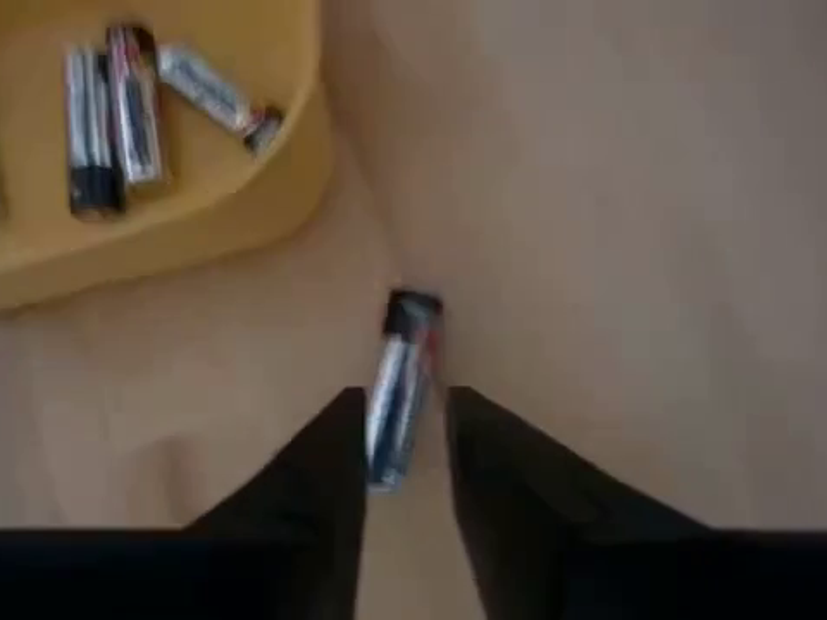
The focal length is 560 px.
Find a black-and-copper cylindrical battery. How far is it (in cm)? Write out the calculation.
Location: (95, 190)
Endpoints: (90, 48), (97, 219)
Size in pixels = √((97 − 90)² + (219 − 48)²) = 171 px
Real size ≈ 5.1 cm
Depth = focal length × real size ÷ size in pixels = 560 × 5.1 ÷ 171 = 16.7 cm
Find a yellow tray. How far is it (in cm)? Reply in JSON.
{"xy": [240, 198], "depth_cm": 11.9}
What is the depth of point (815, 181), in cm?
13.2
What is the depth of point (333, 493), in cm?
6.4
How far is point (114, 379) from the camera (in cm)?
16.4
